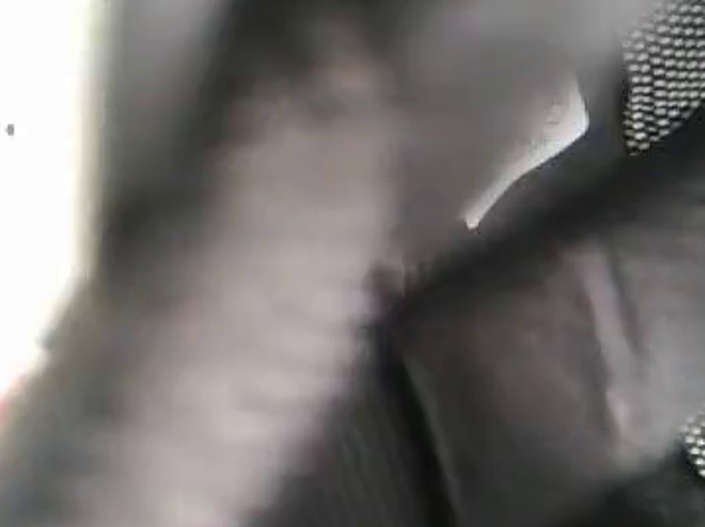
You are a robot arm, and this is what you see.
What is the distance between the camera and the surface at (680,36)?
=> 7.6in
10in: is the surface at (65,8) farther than that from the camera? Return a boolean.
=> false
Give the depth of the surface at (83,61) relative to the camera.
=> 7.3in
